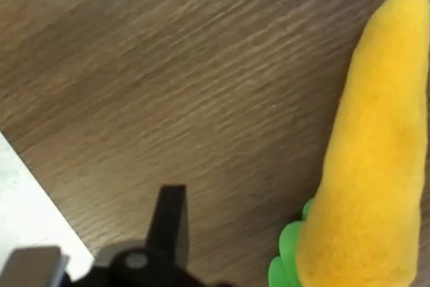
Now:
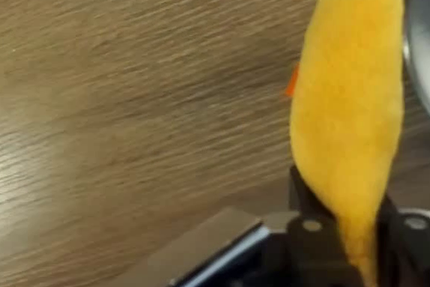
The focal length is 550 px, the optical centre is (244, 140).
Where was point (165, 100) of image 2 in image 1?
out of view
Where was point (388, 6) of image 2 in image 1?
moved
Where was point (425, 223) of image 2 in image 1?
on the gripper
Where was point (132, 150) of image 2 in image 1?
hidden
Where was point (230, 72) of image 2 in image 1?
out of view
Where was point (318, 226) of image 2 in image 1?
on the gripper
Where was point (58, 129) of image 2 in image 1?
hidden
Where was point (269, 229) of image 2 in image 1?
on the gripper
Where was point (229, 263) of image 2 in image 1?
on the gripper
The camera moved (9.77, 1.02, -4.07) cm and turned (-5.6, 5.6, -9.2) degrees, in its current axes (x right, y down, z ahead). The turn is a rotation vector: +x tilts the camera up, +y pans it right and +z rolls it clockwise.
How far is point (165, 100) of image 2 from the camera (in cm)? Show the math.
Same point in image 1: out of view, so can't triangulate
Depth ~ 26.0 cm
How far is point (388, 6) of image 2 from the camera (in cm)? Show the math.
Same point in image 1: it moved, so can't triangulate
Depth ~ 14.2 cm
